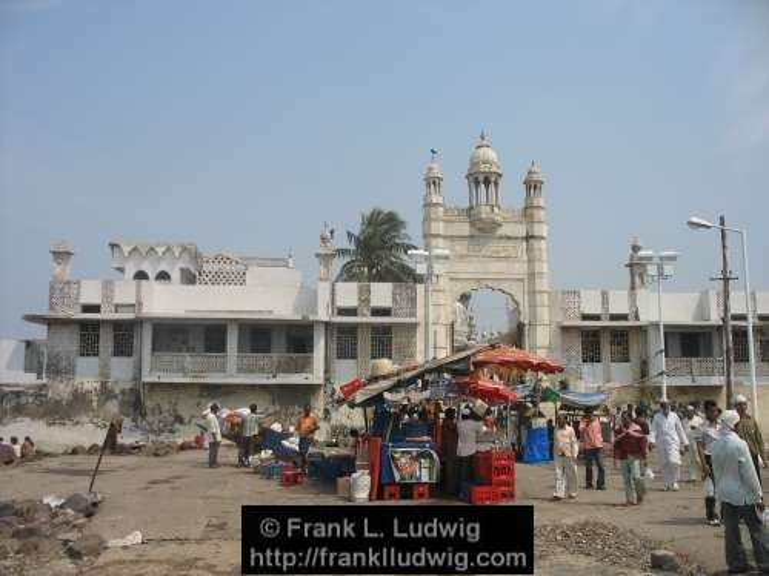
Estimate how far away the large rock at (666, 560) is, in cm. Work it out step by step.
Opposite edges: (649, 561), (679, 561)
Physical size: about 28.4 cm
Size in pixels = 679 - 649 = 30 px
Focal length: about 740 px
Depth = focal length * physical size / size in pixels = 740 * 28.4 / 30 = 700.5 cm
